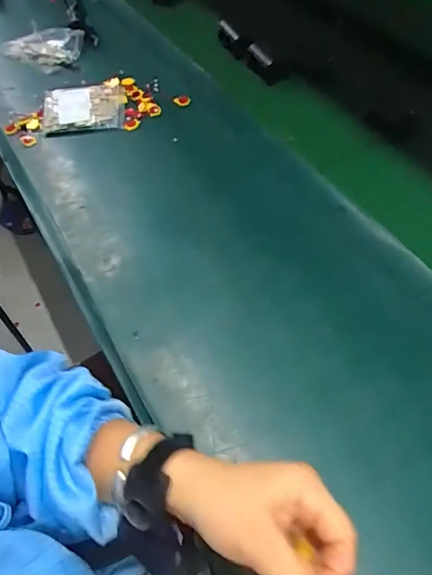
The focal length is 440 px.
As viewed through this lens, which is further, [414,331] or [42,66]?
[42,66]

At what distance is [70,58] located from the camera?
893mm

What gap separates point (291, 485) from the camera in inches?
10.48

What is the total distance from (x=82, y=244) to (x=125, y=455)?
340mm

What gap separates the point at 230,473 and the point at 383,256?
32.6cm

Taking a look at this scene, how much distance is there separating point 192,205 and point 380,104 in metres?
0.656

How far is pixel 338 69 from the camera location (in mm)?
974

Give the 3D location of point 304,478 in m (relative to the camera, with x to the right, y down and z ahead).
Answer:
(0.055, 0.119, 0.269)

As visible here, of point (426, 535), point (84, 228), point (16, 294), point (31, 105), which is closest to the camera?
point (426, 535)

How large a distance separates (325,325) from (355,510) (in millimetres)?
182

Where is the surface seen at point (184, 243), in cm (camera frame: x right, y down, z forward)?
(-4.0, -5.5, 56.9)

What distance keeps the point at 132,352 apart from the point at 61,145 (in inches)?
17.01

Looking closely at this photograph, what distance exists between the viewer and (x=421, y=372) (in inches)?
17.33

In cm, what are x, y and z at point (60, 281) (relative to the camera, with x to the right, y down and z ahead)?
(-64.5, -2.4, 183.8)

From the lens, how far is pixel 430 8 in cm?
92.1

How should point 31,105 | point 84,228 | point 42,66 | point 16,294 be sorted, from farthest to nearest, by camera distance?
point 16,294, point 42,66, point 31,105, point 84,228

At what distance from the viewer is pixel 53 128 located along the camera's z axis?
736 millimetres

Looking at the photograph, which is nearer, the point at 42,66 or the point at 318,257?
the point at 318,257

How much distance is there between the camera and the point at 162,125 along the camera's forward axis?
0.729 m

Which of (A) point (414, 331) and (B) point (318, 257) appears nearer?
(A) point (414, 331)

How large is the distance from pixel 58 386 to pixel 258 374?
0.200 meters

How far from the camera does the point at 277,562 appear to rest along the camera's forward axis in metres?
0.244

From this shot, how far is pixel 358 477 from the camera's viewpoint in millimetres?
391
